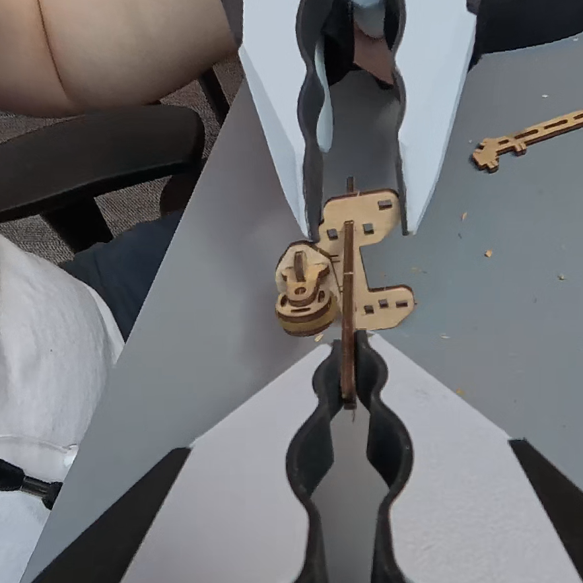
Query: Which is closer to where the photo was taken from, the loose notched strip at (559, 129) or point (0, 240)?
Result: The loose notched strip at (559, 129)
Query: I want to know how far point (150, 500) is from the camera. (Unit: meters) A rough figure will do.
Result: 0.08 meters
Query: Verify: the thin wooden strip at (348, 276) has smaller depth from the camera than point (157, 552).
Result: No
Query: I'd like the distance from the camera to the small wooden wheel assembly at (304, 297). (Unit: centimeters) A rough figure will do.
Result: 17 centimeters
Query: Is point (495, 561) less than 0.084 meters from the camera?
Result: Yes
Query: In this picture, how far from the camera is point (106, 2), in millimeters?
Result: 365 millimeters
